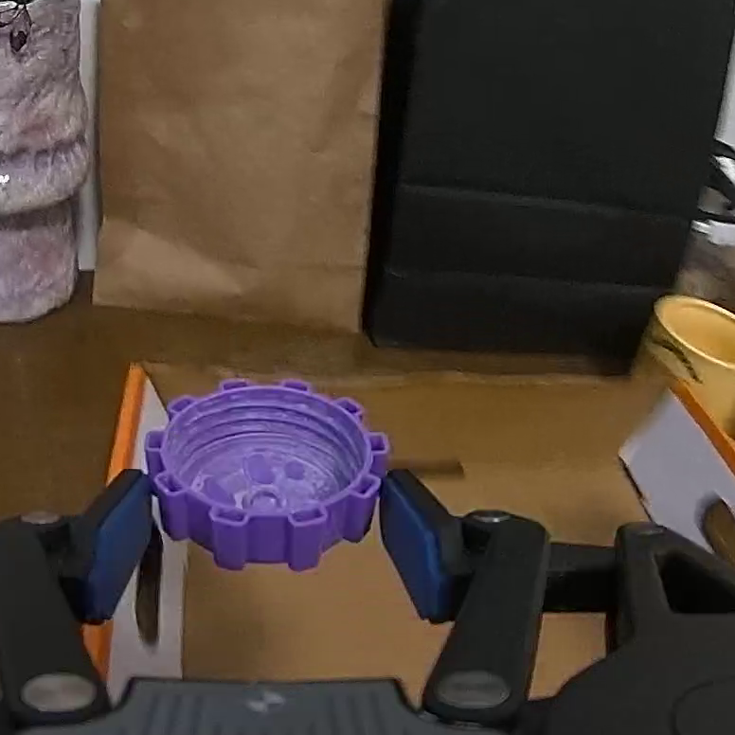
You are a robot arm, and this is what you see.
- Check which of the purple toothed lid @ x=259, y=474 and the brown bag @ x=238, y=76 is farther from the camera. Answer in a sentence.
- Of the two, the purple toothed lid @ x=259, y=474 and the brown bag @ x=238, y=76, the farther is the brown bag.
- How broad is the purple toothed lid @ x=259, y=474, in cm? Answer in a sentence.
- The estimated width of the purple toothed lid @ x=259, y=474 is 4.8 centimeters.
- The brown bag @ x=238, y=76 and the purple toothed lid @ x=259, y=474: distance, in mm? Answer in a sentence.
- In the real scene, the brown bag @ x=238, y=76 and the purple toothed lid @ x=259, y=474 are separated by 384 millimeters, point to point.
